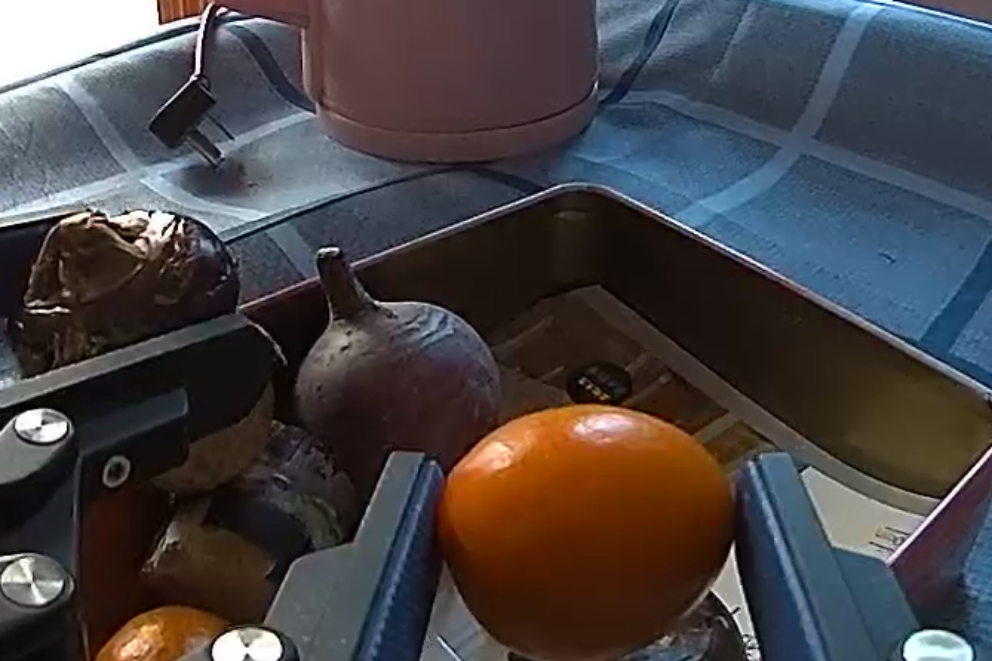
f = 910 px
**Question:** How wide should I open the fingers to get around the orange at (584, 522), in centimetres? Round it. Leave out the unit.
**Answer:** 4

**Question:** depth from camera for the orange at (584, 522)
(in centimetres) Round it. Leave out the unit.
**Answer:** 10

